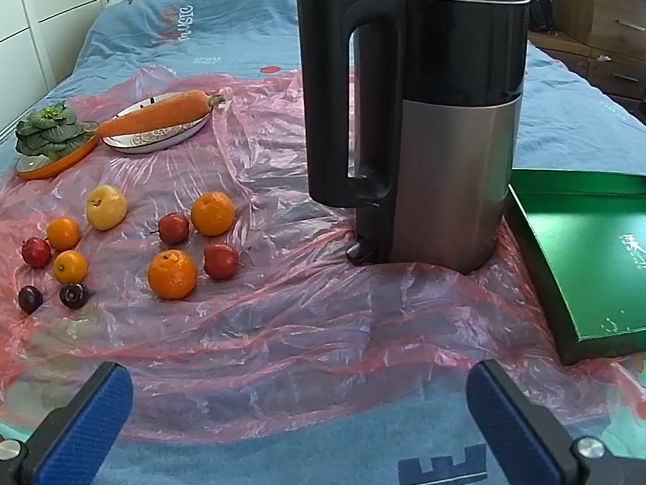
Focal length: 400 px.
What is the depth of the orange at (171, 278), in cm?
34.5
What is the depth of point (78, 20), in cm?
139.0
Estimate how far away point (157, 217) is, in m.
0.418
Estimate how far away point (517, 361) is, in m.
0.246
